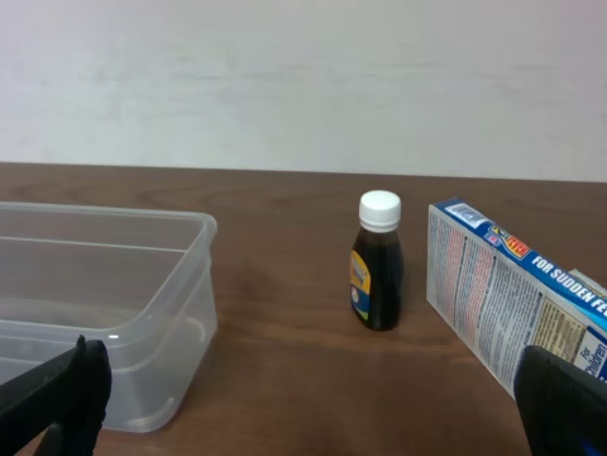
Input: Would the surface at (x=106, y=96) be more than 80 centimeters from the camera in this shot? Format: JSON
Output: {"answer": false}
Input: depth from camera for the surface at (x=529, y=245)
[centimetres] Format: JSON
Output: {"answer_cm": 43.3}
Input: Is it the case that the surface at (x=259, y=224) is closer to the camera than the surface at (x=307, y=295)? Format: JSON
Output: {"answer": false}
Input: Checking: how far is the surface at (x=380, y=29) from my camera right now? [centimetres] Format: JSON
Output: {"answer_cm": 51.6}
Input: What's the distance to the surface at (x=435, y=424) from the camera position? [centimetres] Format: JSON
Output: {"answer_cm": 26.1}
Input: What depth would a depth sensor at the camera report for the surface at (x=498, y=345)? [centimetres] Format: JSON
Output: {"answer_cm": 27.4}
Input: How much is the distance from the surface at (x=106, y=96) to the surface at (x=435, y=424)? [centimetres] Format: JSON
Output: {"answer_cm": 61.5}
